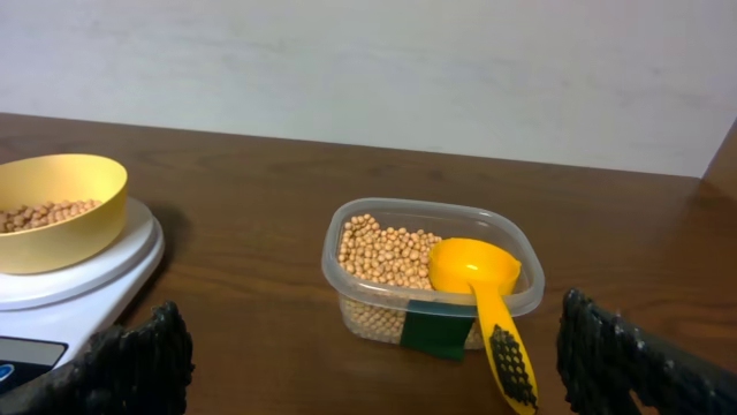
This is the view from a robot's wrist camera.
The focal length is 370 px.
closer to camera (the bowl near (69,235) vs the spot at (173,48)) = the bowl near (69,235)
the spot at (126,264) camera range = 11.6 inches
depth of the spot at (650,246) = 17.9 inches
the spot at (481,114)/the spot at (157,345) farther from lens = the spot at (481,114)
the spot at (432,263) observed depth = 11.2 inches
Euclidean distance the bowl near (69,235) to the spot at (157,345) = 9.4 inches
the spot at (511,131) depth estimate = 24.2 inches
